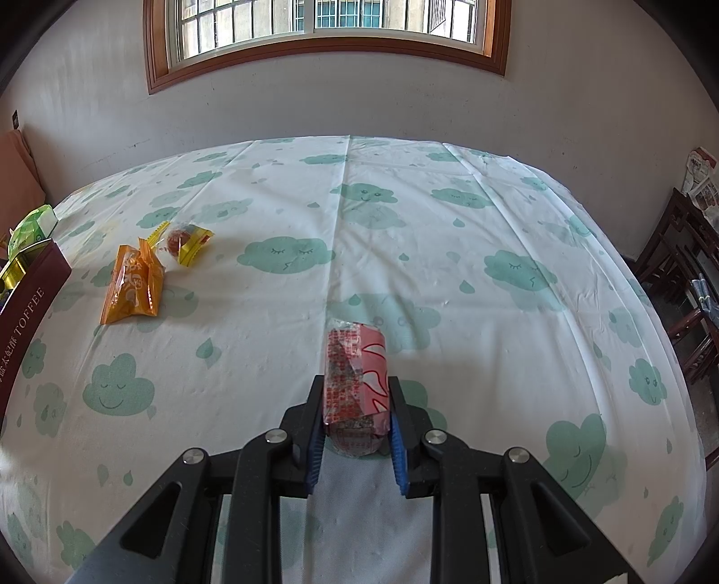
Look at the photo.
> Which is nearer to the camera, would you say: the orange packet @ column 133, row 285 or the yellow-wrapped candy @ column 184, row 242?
The orange packet
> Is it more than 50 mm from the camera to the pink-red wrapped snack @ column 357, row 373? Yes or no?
Yes
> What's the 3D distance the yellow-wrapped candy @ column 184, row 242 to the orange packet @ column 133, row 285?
57 mm
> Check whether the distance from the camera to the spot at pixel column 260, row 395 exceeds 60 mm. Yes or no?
Yes
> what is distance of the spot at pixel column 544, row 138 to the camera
816 mm
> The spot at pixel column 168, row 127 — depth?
863 mm
